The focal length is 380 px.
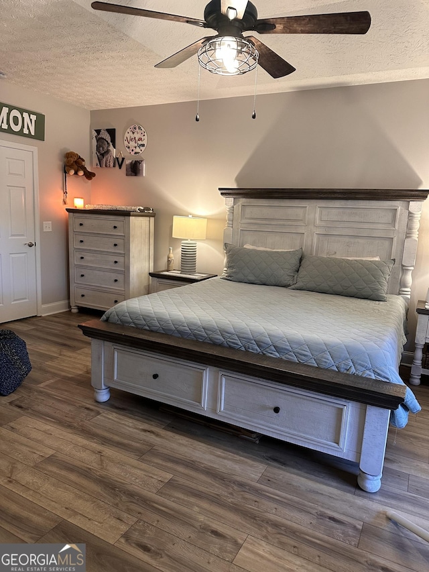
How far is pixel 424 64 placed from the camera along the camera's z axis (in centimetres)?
300

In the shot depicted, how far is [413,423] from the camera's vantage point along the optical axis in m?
2.54

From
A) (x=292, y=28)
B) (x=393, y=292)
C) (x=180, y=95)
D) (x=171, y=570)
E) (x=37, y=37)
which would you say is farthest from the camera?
(x=180, y=95)

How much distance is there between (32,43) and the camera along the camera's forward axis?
2988 mm

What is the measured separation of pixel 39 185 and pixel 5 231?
2.25 ft

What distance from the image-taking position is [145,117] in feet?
15.2

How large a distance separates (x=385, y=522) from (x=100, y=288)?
3.75 m

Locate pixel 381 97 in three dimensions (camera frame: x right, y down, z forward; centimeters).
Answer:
(149, -169, 344)

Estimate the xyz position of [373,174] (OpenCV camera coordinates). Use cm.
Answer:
(148, -103, 356)

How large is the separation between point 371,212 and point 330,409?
2144mm

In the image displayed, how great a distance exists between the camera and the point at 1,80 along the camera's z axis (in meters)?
3.88

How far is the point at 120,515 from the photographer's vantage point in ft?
5.36

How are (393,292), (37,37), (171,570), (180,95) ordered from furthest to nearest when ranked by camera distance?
(180,95)
(393,292)
(37,37)
(171,570)

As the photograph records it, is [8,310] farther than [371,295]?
Yes

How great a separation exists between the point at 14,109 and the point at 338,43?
328 centimetres

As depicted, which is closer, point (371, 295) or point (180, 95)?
point (371, 295)

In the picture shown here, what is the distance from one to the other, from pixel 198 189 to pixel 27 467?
3.33 m

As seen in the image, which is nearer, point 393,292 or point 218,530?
point 218,530

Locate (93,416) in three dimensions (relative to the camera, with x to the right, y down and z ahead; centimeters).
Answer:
(-77, 83, 245)

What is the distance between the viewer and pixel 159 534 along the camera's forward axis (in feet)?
5.06

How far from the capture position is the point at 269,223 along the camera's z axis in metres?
3.89

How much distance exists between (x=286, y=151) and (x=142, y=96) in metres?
1.73

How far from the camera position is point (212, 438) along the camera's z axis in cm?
226
